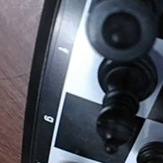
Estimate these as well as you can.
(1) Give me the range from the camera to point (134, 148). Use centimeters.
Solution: 10.6 cm
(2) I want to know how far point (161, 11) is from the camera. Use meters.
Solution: 0.069 m
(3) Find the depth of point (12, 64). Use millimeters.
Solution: 121 mm
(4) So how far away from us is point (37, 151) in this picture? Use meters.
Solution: 0.123 m
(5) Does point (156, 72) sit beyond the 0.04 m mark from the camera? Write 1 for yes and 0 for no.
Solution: 1
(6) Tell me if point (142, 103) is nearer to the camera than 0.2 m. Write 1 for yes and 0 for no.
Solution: 1
